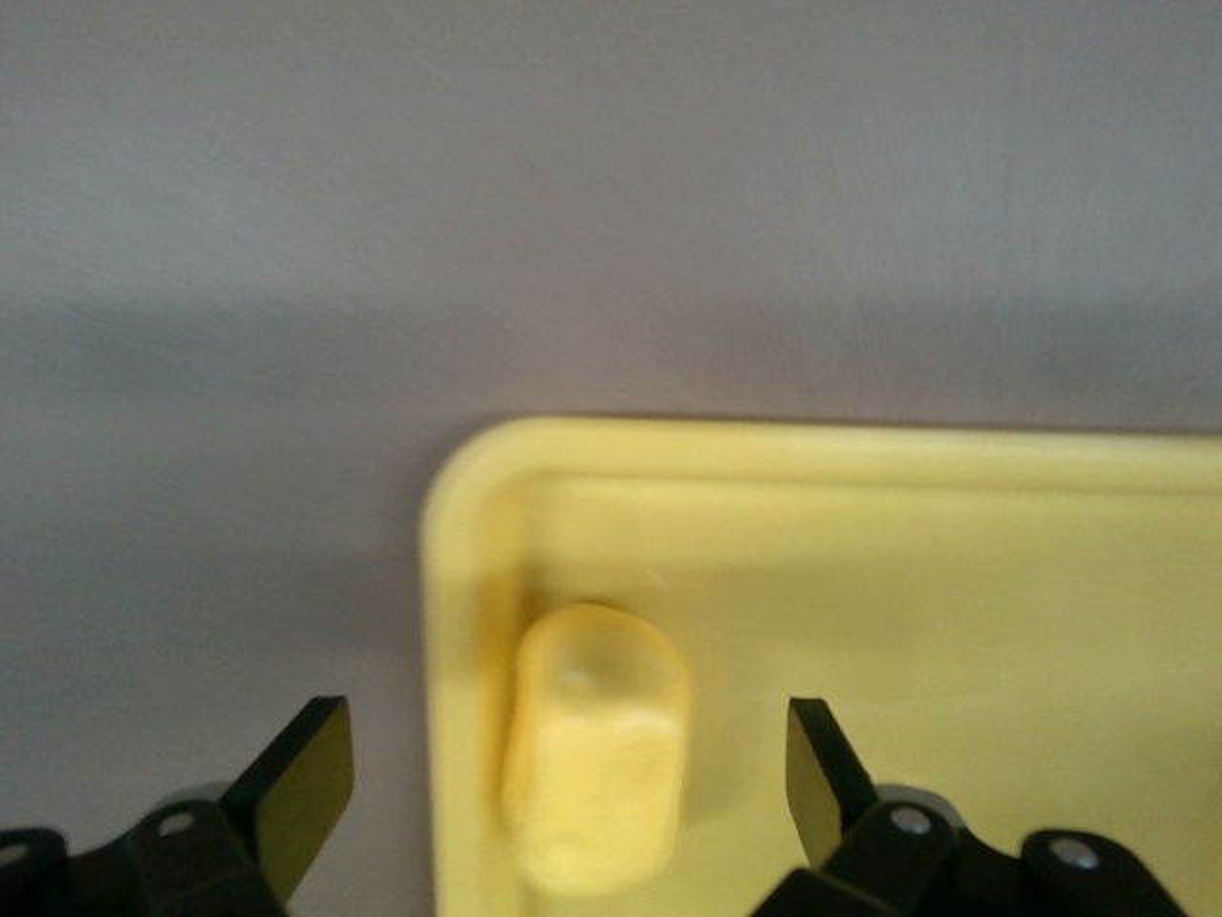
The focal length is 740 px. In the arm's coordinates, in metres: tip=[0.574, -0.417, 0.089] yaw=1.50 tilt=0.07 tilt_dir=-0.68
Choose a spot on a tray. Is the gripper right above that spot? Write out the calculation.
Tray: at (917, 554)
Spot straight below the gripper: (592, 636)
Gap right in the image ≈ 0.107 m
Gap up in the image ≈ 0.020 m
Image right, in the arm's axes = (cos(yaw), sin(yaw)) = (cos(1.50), sin(1.50)) = (0.071, 0.997)
Image up, in the arm's axes = (-sin(yaw), cos(yaw)) = (-0.997, 0.071)
Move = gap right * image right + gap up * image up = 0.107 * (0.071, 0.997) + 0.020 * (-0.997, 0.071) = (-0.012, 0.108) m
Goal = tip + move = (0.574, -0.417) + (-0.012, 0.108) = (0.562, -0.309) m
Distance to move = sqrt((-0.012)^2 + 0.108^2) = 0.109 m
Lined up (within 0.02 m)? 0.109 >= 0.02, so no
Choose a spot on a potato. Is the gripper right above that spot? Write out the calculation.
Potato: at (594, 746)
Spot straight below the gripper: (592, 636)
Gap right in the image ≈ 0.001 m
Gap up in the image ≈ -0.029 m
Image right, in the arm's axes = (cos(yaw), sin(yaw)) = (cos(1.50), sin(1.50)) = (0.071, 0.997)
Image up, in the arm's axes = (-sin(yaw), cos(yaw)) = (-0.997, 0.071)
Move = gap right * image right + gap up * image up = 0.001 * (0.071, 0.997) + (-0.029) * (-0.997, 0.071) = (0.029, -0.001) m
Goal = tip + move = (0.574, -0.417) + (0.029, -0.001) = (0.603, -0.418) m
Distance to move = sqrt(0.029^2 + (-0.001)^2) = 0.029 m
Lined up (within 0.02 m)? 0.029 >= 0.02, so no
